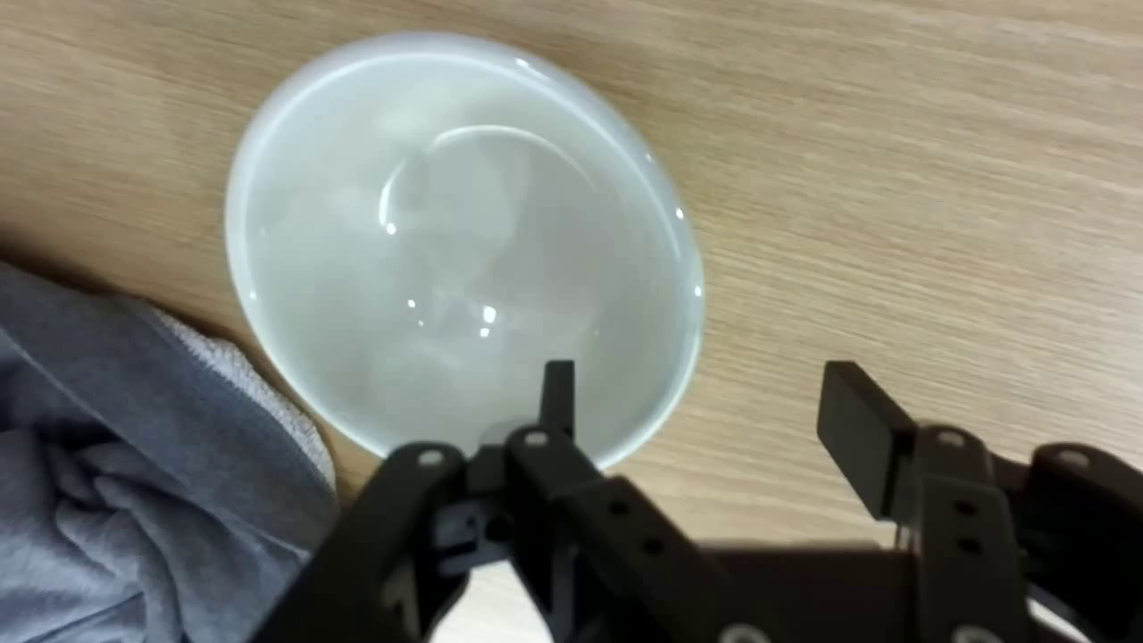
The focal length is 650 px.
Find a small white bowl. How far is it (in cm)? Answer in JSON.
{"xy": [462, 248], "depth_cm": 22.9}
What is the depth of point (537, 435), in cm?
12.3
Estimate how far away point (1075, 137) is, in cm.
17.9
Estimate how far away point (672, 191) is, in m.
0.141
